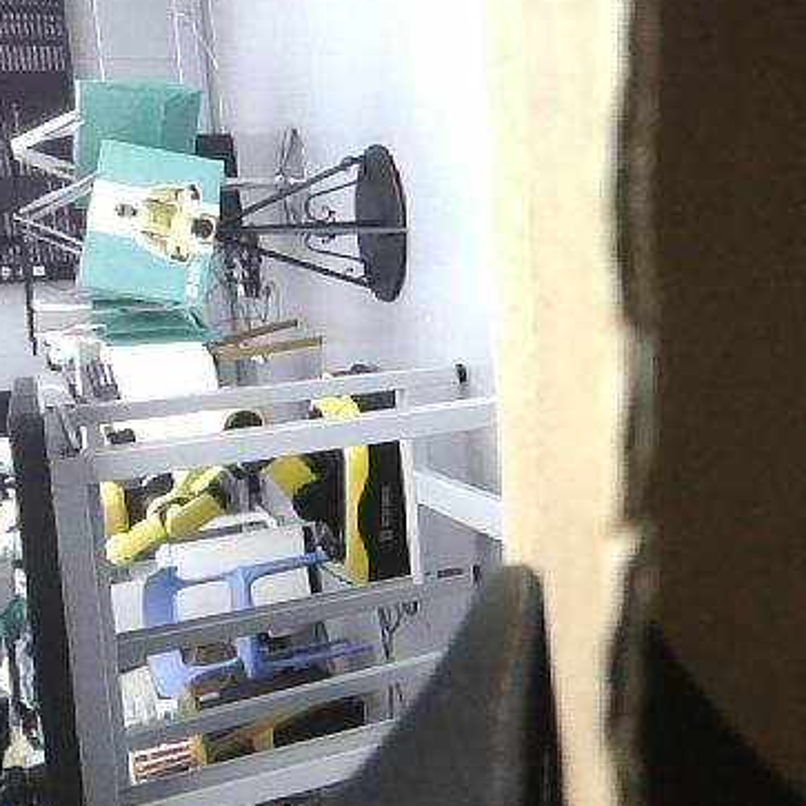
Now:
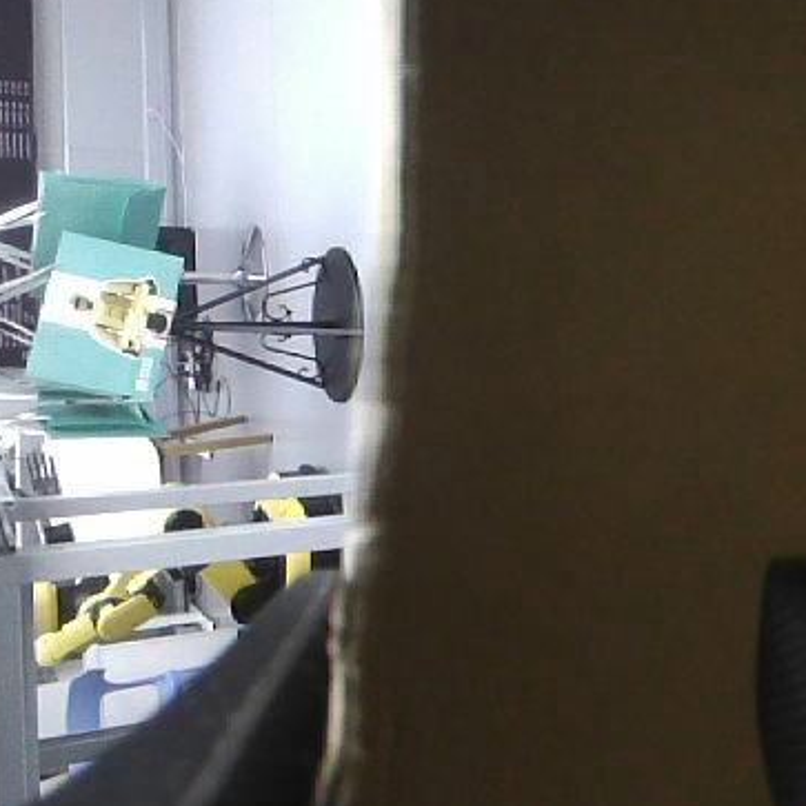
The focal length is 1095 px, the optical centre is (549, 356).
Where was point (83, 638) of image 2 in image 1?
[153, 537]
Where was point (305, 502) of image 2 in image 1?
[358, 400]
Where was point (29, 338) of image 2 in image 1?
[79, 248]
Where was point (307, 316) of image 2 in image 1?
[350, 216]
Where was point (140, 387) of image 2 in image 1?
[190, 292]
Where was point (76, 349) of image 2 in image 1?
[125, 257]
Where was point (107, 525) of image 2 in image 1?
[169, 426]
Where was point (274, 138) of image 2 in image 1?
[306, 35]
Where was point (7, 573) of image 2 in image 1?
[74, 474]
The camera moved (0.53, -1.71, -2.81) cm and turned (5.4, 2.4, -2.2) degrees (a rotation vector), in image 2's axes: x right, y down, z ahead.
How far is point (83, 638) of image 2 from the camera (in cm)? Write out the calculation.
Same point in image 1: (153, 537)
Lens distortion: small
With the camera's turn undone = (153, 537) rotated by (-5.4, -2.4, 2.2) degrees = (83, 632)
Shift in y = 632 − 638 = -6 px, too small to triangulate
Depth ≈ 335.7 cm
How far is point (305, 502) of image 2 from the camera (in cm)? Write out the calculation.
Same point in image 1: (358, 400)
Lens distortion: small
With the camera's turn undone = (358, 400) rotated by (-5.4, -2.4, 2.2) degrees = (305, 496)
Shift in y = 496 − 502 = -6 px, too small to triangulate
Depth ≈ 346.8 cm
